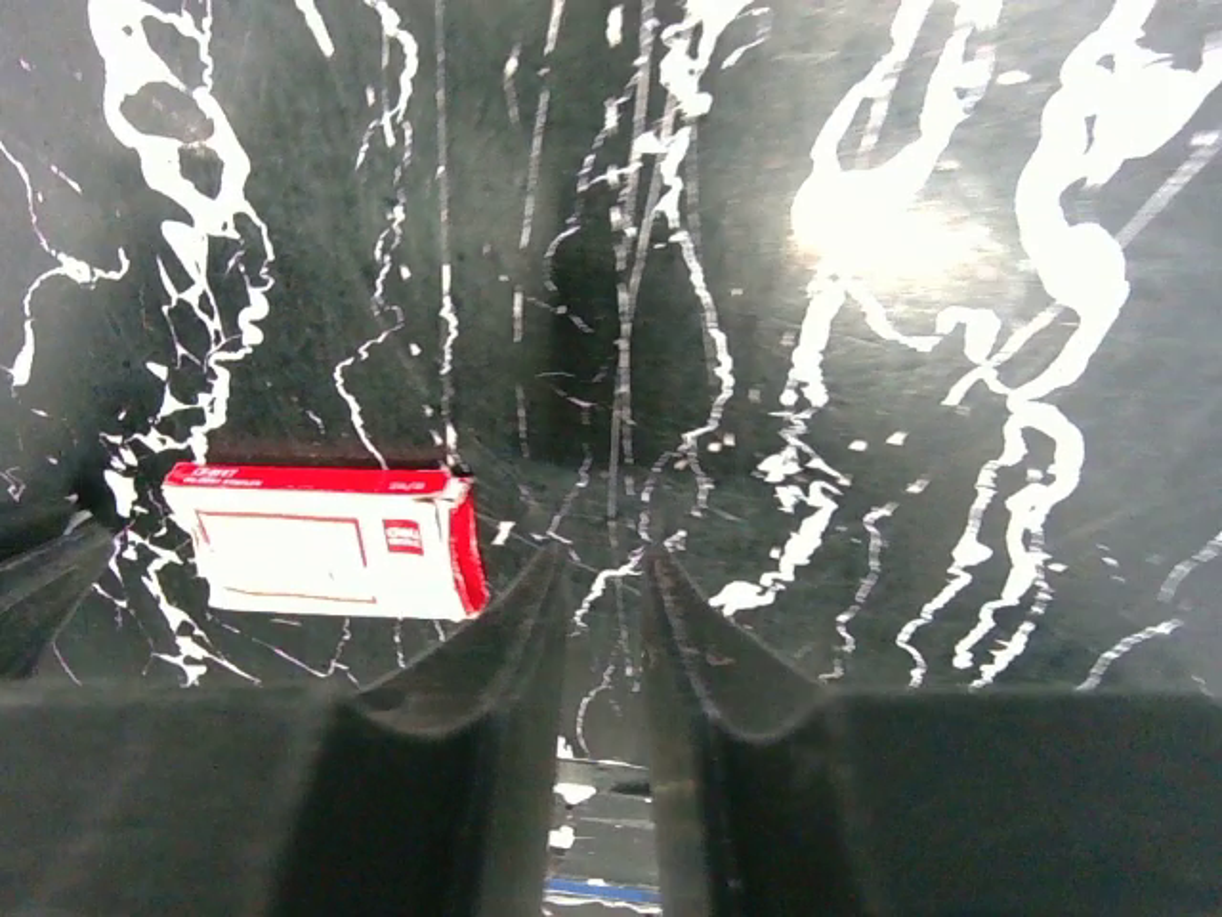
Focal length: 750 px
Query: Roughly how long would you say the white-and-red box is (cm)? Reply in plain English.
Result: Estimated 7.0 centimetres.
